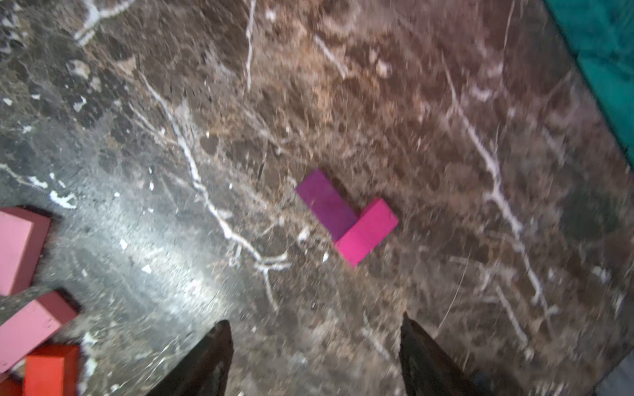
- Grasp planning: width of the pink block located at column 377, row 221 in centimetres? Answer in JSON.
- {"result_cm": 2.9}
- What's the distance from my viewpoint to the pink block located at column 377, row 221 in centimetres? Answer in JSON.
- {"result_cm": 21.0}
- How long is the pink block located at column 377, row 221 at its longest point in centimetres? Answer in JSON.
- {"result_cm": 6.1}
